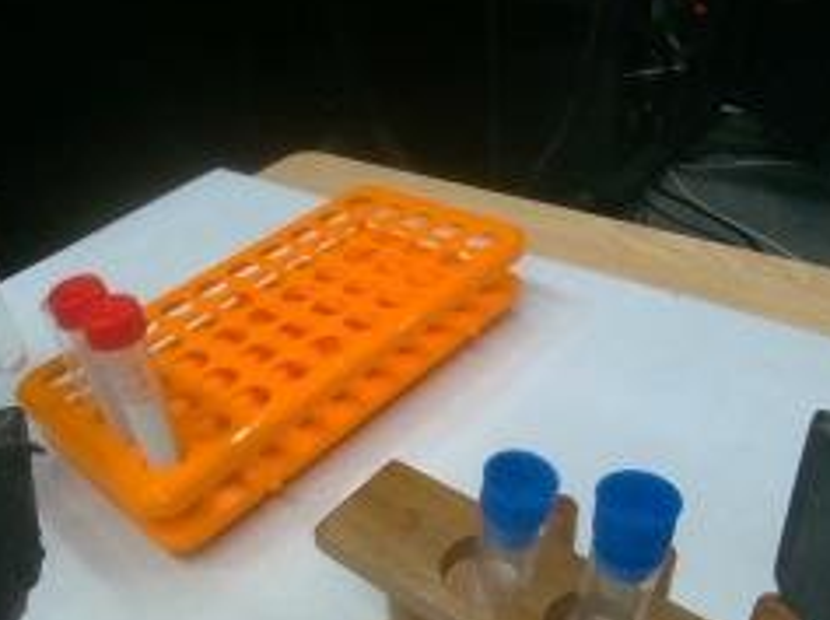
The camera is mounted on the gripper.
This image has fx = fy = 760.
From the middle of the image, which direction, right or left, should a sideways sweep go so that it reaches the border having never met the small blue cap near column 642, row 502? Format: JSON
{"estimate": "left"}
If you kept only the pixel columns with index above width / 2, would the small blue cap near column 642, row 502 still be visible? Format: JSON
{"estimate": "yes"}
